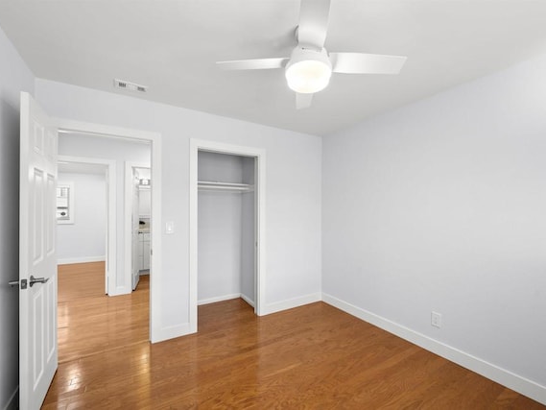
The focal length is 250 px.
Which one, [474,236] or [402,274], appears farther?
[402,274]

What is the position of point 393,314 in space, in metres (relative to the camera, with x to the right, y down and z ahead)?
(1.36, 1.23, 2.84)

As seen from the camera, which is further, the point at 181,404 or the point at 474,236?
the point at 474,236

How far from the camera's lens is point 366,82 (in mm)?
2197

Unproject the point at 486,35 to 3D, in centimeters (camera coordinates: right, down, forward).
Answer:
(137, -109, 161)

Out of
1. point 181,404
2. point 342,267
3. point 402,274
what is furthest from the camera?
point 342,267

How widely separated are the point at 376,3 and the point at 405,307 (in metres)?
2.72

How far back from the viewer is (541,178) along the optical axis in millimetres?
1818

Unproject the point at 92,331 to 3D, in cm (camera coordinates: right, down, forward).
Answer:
(-203, 143, 290)

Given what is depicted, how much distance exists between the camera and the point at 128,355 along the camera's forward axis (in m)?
2.43

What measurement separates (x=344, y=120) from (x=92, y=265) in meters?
6.53

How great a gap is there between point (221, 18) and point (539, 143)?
93.4 inches

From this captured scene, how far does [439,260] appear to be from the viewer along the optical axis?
242 cm

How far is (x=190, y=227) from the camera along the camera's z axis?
284 cm

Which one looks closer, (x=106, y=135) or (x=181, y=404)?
(x=181, y=404)

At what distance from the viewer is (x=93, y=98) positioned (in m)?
2.40

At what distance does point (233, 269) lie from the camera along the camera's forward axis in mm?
3949

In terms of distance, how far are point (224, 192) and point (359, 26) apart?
279cm

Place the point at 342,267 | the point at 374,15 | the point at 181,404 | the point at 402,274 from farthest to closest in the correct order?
the point at 342,267
the point at 402,274
the point at 181,404
the point at 374,15

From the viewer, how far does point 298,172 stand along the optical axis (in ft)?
12.0

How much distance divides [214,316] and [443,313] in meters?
2.57

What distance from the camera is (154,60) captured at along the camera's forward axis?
6.34 ft

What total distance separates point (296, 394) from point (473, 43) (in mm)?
2790
